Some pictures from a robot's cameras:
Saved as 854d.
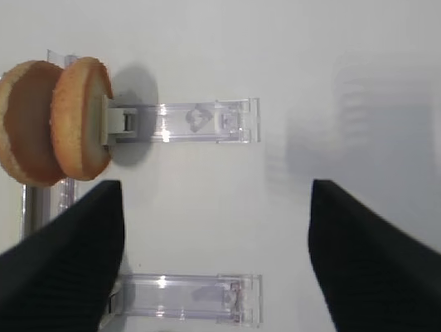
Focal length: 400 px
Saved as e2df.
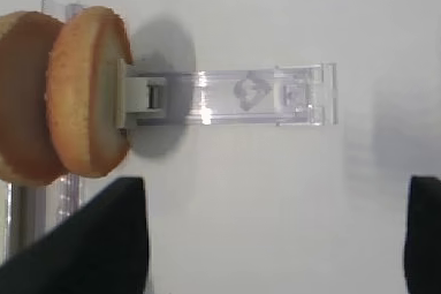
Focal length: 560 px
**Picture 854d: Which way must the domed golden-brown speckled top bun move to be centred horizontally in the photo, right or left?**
Right.

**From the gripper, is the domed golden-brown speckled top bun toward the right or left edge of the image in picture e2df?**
Left.

